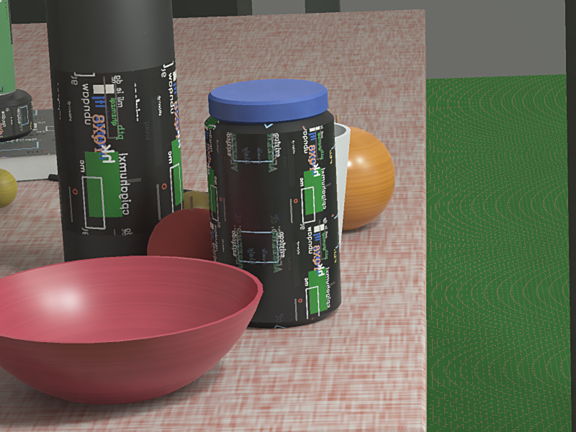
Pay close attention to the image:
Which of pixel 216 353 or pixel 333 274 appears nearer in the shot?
pixel 216 353

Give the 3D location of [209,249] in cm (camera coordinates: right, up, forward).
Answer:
(-5.3, -2.3, 149.0)

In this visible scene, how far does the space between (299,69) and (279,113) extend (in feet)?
3.05

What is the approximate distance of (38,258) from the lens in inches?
64.42

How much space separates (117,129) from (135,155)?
0.02m

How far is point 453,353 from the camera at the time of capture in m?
3.65

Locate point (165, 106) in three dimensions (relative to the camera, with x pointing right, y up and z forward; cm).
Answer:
(-8.5, 7.6, 153.2)

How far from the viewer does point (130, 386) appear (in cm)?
127.9

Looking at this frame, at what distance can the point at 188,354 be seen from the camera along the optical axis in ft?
4.18

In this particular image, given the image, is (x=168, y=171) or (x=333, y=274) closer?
(x=333, y=274)

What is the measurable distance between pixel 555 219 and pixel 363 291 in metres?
2.99

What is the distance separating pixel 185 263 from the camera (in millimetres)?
1411

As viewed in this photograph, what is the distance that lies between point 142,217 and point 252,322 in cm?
14.2

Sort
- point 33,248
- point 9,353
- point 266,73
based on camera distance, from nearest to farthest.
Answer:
point 9,353 < point 33,248 < point 266,73

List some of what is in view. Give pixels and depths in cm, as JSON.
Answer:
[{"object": "jar", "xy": [276, 195], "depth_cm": 141.2}]

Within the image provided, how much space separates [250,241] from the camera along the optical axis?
4.666 feet

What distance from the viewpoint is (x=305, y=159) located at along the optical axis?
1413mm

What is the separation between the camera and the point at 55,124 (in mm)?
1546
